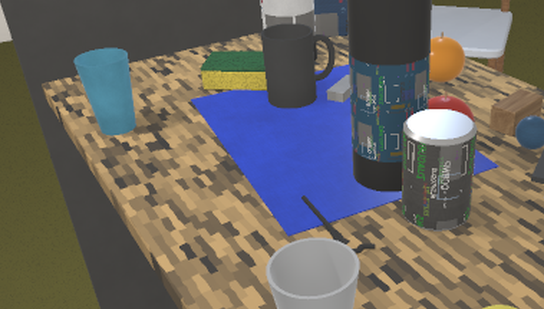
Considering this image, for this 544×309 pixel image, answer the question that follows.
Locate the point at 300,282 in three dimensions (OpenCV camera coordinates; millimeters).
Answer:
(25, 109, 532)

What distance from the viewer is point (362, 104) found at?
0.66 m

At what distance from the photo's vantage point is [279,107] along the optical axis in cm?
92.1

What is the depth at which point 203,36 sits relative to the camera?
1300 mm

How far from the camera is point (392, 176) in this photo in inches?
27.19

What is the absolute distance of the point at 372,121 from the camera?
0.67m

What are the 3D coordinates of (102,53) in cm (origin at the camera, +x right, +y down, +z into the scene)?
(-22.6, -13.7, 89.1)

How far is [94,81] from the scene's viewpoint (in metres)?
0.85

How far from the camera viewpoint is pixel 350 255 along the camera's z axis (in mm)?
500

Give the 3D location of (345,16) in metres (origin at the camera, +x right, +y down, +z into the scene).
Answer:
(0.137, -0.257, 1.154)

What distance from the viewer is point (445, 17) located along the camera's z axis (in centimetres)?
210.6

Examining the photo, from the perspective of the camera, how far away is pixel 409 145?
60.1cm

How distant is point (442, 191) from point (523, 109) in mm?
256
